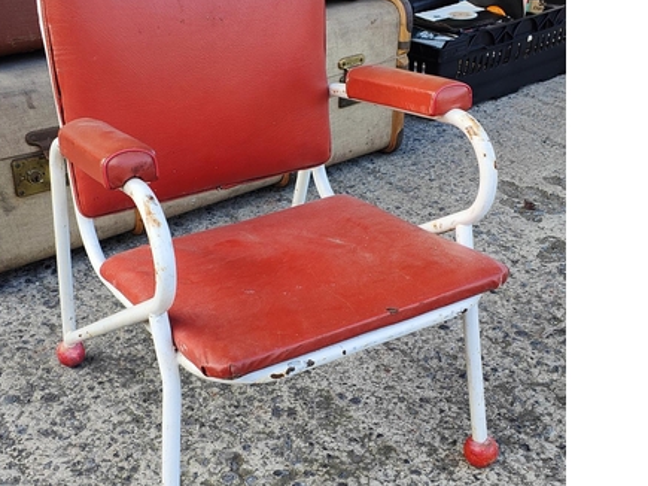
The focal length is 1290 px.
Compare the vintage trunk at 39,124 with the white metal chair frame: which one is closer to the camera?
the white metal chair frame
Tell me how far it is between the suitcase latch at 35,164 and the point at 355,298. A rough figure will do.
around 2 ft
I'd like the distance from the camera to the suitcase latch at 35,164. A rough figure will do.
around 5 ft
The child's chair at 234,114 — depth? A rough figure will do.
around 4 ft
How far is the red vinyl seat cushion from me, looking through this camera? A rough figure will do.
around 4 ft
I'm checking: the point at 329,334 further than 3 ft from the camera?
yes
Give me the range from the camera to the point at 355,298. A rough figure will do.
around 4 ft
